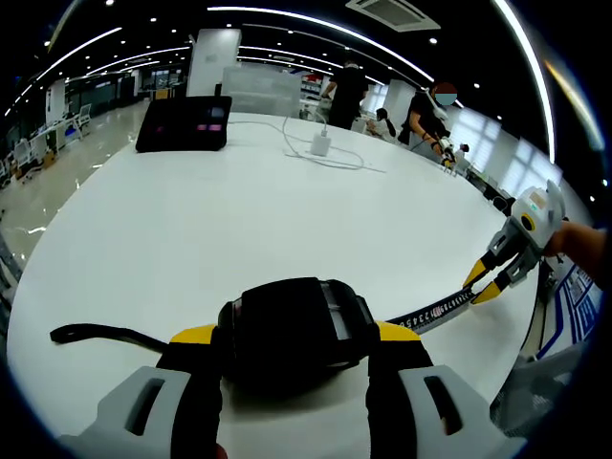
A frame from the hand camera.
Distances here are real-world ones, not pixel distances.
* **point (469, 174) distance from point (148, 355):** 5963 millimetres.
* **point (164, 92)/point (148, 355) farther from lens:** Point (164, 92).
* **point (253, 96) or point (185, 302) nearer camera:** Point (185, 302).
